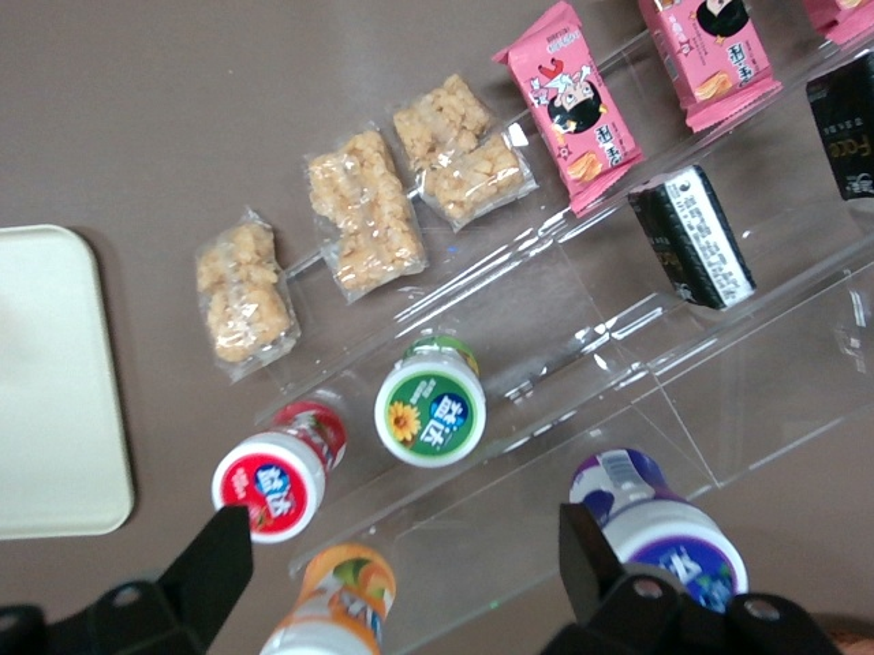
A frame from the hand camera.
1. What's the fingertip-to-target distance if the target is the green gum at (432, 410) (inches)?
About 4.1 inches.
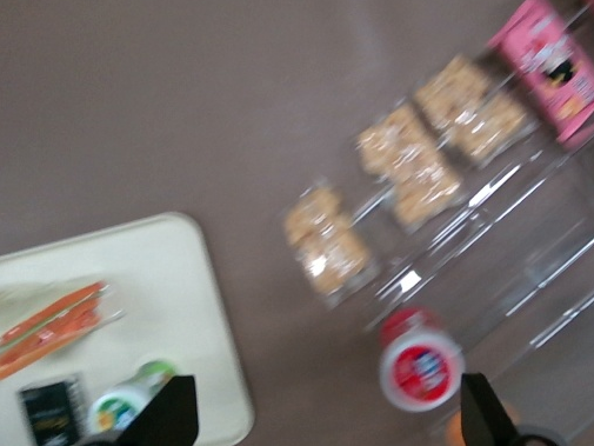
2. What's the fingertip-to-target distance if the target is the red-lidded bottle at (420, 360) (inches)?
About 7.1 inches.
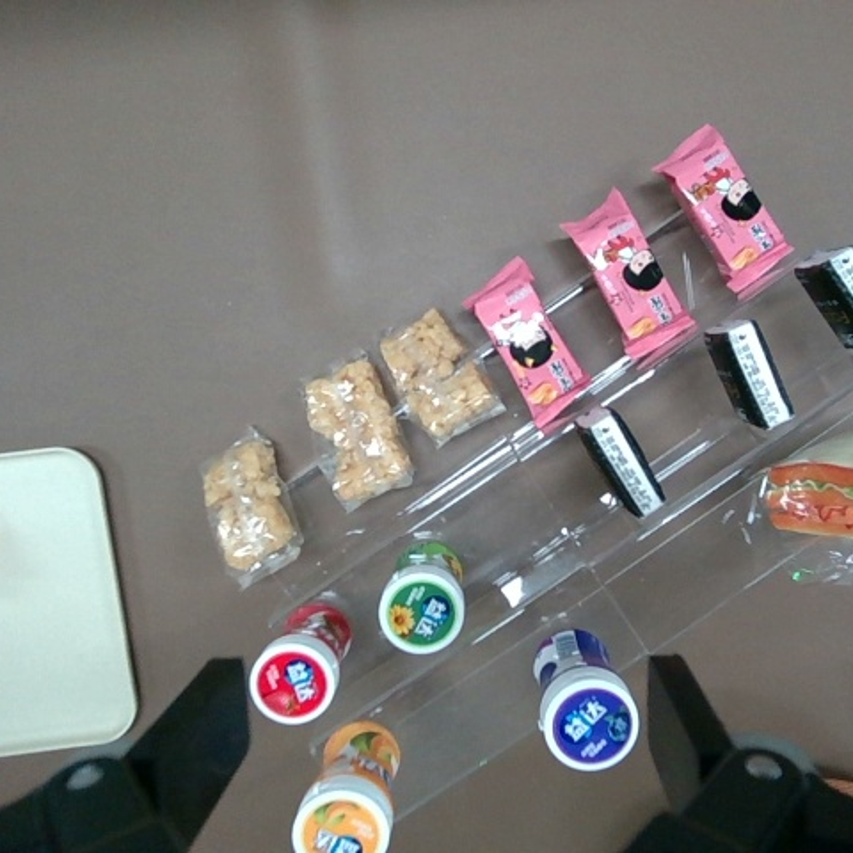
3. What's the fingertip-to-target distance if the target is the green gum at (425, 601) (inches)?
About 11.6 inches.
